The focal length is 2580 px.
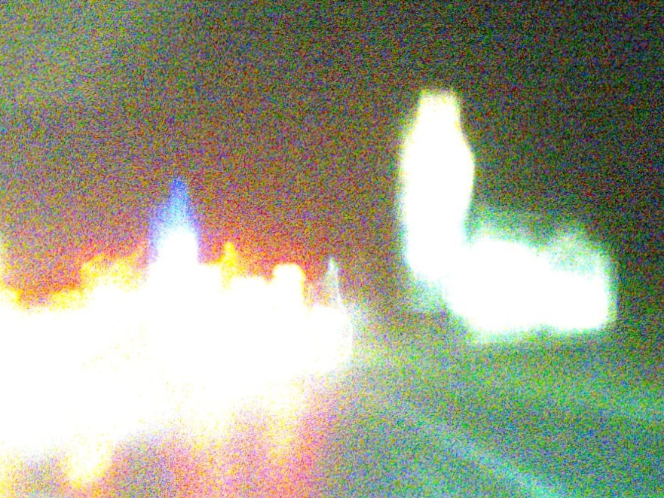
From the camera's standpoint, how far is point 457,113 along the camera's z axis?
1634 inches

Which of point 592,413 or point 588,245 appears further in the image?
point 588,245

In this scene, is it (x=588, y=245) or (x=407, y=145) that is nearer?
(x=588, y=245)

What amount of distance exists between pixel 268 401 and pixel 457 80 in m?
6.64

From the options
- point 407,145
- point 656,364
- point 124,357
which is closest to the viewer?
point 124,357

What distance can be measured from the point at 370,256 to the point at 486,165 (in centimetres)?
237

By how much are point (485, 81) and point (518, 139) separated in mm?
1063

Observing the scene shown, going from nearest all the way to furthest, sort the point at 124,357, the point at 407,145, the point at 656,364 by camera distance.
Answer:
the point at 124,357 < the point at 656,364 < the point at 407,145

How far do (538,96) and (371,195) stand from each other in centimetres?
310

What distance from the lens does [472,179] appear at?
136 ft

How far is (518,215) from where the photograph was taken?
41510 millimetres

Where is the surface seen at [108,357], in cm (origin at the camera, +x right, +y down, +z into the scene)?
(-275, 132, 3176)

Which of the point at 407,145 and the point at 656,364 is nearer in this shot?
the point at 656,364

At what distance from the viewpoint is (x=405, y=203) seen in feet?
137

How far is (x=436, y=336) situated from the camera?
39.0 meters

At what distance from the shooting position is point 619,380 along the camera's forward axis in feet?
125

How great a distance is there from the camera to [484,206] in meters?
41.5

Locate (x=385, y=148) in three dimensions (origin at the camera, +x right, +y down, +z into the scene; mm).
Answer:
(862, -1600, 41561)

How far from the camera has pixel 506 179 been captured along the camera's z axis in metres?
41.6

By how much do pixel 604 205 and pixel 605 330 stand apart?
1.86 metres

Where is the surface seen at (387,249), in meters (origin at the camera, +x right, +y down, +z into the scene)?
(0.89, 0.00, 41.54)

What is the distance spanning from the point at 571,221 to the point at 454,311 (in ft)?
7.32

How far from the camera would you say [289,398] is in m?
38.0
